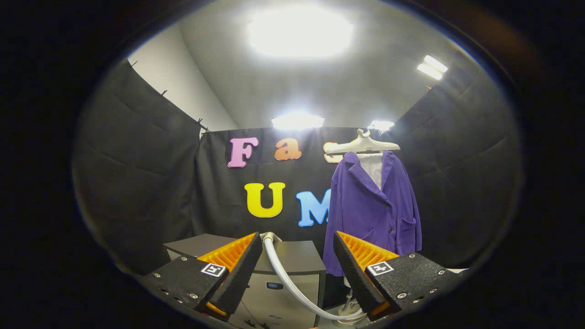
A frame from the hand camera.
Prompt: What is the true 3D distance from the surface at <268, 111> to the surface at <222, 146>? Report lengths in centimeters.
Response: 190.8 cm

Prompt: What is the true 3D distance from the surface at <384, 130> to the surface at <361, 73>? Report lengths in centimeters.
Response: 120.7 cm

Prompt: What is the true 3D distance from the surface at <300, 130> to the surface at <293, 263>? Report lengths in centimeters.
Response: 127.7 cm

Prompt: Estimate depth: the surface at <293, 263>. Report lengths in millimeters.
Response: 362 mm

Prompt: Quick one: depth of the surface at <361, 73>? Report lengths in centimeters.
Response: 167.0 cm

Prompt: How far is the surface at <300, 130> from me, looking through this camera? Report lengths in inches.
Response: 54.7 in

